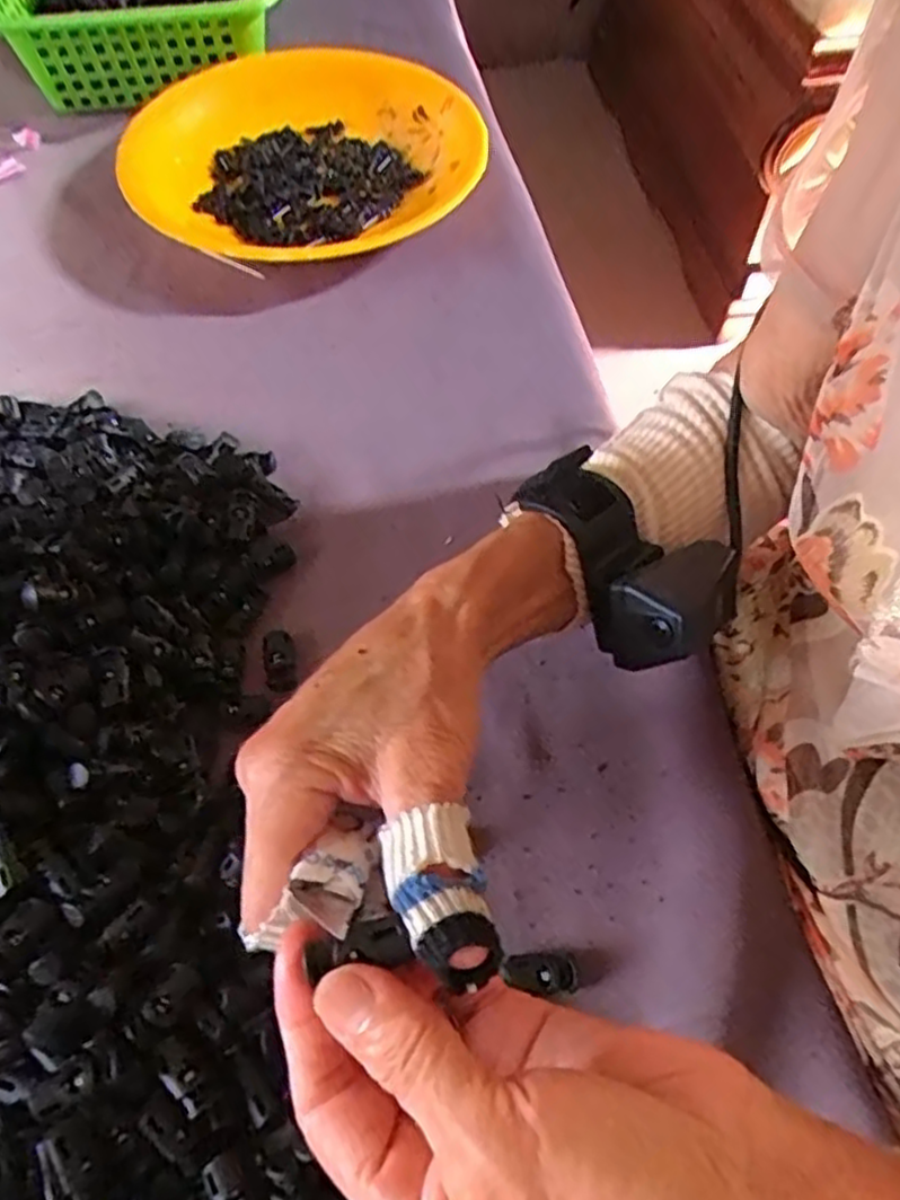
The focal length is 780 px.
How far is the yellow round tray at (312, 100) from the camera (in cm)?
55.2
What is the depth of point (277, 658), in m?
0.364
